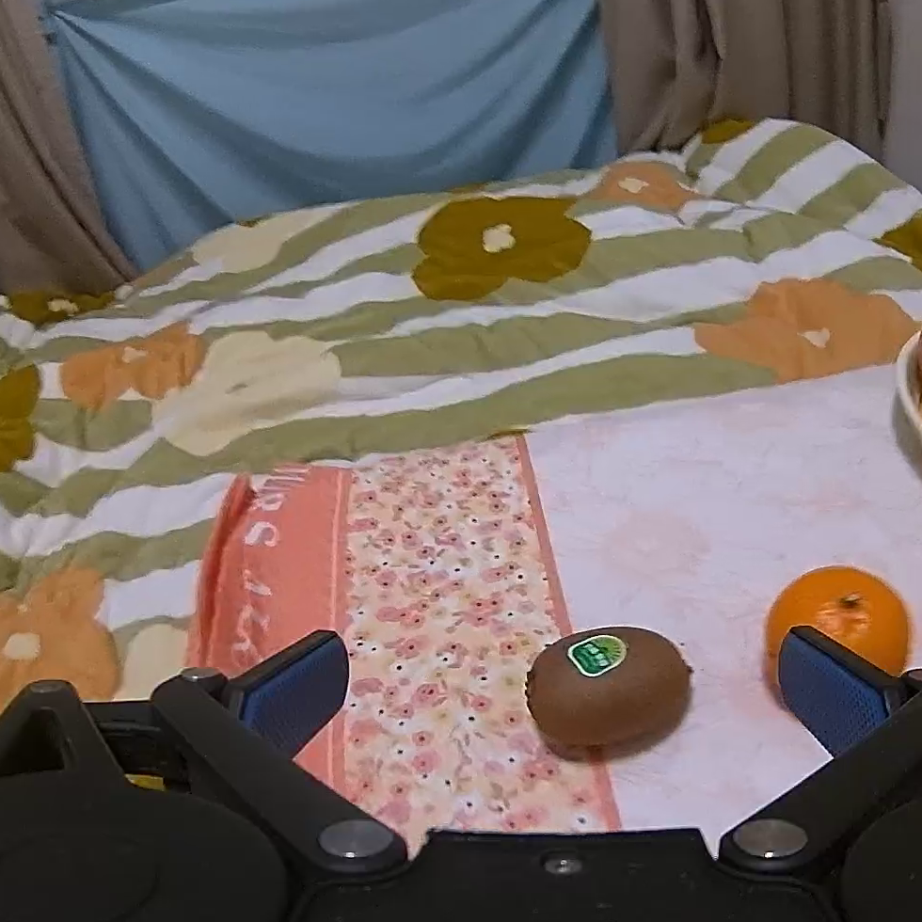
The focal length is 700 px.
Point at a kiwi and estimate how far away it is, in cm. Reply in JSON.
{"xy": [610, 691], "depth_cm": 25.3}
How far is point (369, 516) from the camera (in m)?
0.383
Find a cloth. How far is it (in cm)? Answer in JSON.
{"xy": [671, 521], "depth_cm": 36.1}
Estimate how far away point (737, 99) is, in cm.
117.5
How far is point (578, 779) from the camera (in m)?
0.261
